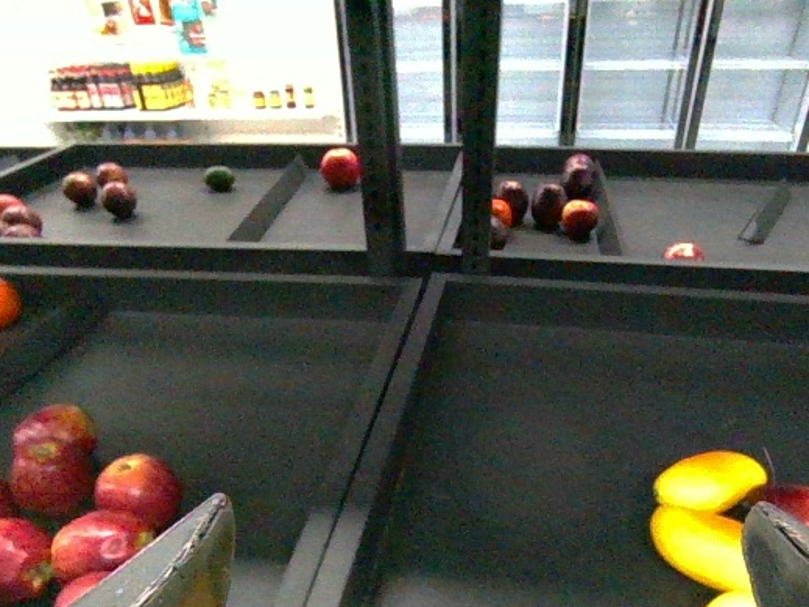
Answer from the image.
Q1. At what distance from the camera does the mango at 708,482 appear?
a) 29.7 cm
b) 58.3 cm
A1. b

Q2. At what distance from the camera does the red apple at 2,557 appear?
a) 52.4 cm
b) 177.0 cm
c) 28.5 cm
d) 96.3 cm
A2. a

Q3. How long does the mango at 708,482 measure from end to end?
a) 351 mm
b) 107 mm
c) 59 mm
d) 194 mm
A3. b

